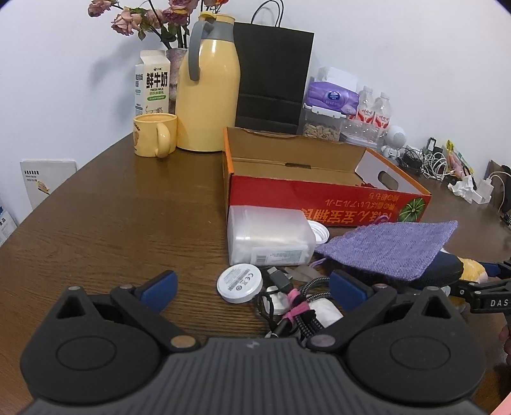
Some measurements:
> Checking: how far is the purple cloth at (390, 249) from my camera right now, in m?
0.198 m.
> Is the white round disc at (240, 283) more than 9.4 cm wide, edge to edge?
No.
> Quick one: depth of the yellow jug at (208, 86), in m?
0.423 m.
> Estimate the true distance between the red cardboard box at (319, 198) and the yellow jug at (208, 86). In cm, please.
32.4 cm.
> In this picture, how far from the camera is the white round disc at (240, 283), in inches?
7.8 in.
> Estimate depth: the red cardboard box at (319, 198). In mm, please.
278 mm.
